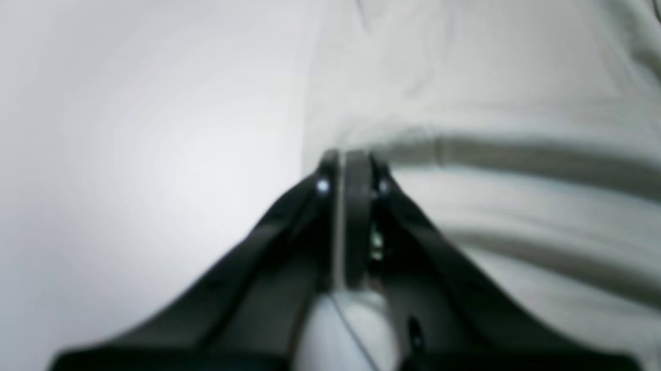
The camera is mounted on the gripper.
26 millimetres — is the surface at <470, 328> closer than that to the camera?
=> Nope.
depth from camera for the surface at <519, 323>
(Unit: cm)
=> 5.3
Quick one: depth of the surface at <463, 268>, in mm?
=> 66
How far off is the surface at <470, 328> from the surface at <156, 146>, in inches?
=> 5.3
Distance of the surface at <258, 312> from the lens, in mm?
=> 67
